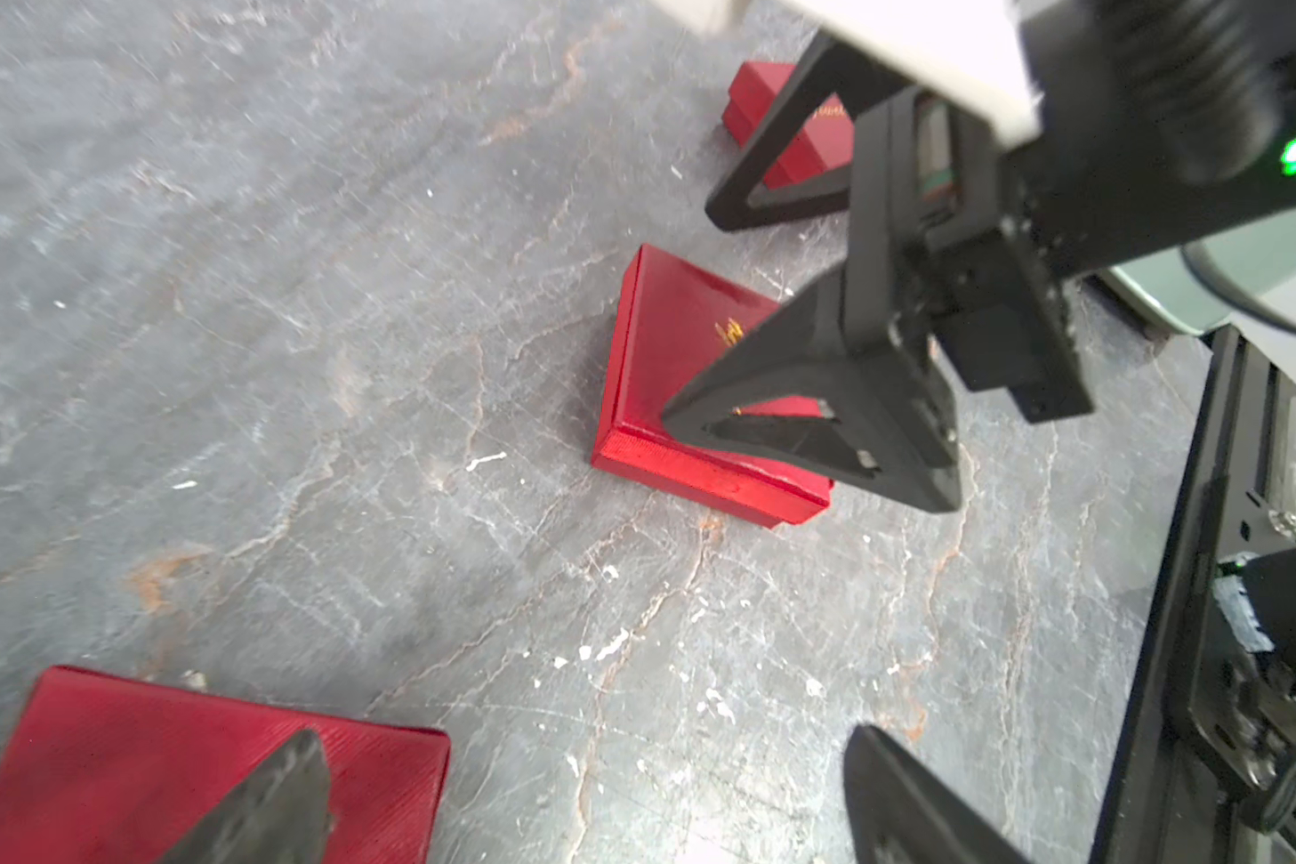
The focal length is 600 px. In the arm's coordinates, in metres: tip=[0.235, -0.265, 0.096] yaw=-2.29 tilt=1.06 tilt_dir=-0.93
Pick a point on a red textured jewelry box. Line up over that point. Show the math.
Red textured jewelry box: pixel (688, 313)
Where the gripper would land: (471, 774)
Offset right in the image ≈ 0.062 m
Offset up in the image ≈ 0.145 m
Image right, in the arm's axes = (cos(yaw), sin(yaw)) = (cos(-2.29), sin(-2.29)) = (-0.659, -0.752)
Image up, in the arm's axes = (-sin(yaw), cos(yaw)) = (0.752, -0.659)
Move = offset right × image right + offset up × image up = 0.062 × (-0.659, -0.752) + 0.145 × (0.752, -0.659) = (0.068, -0.142) m
New position = tip + move = (0.235, -0.265) + (0.068, -0.142) = (0.303, -0.407) m
Length of the move = √(0.068² + (-0.142)²) = 0.157 m
Already lined up (within 0.02 m)? 0.157 ≥ 0.02, so no
